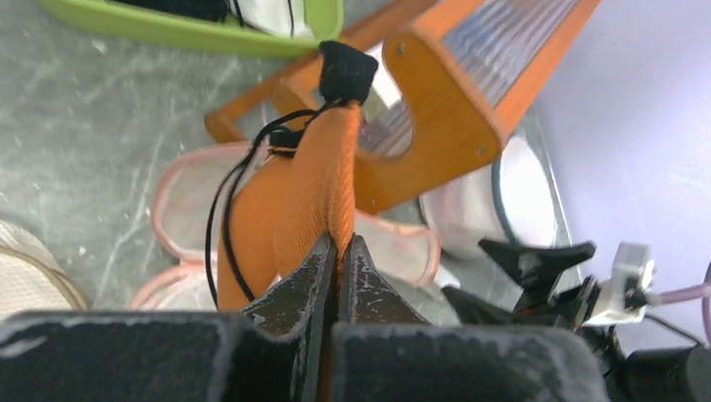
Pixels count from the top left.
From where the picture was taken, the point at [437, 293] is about 58 cm away.
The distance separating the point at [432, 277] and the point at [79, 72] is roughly 44 cm.
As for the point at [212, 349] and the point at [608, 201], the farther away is the point at [608, 201].
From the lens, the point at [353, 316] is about 8 cm away.
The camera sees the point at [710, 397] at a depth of 33 cm.
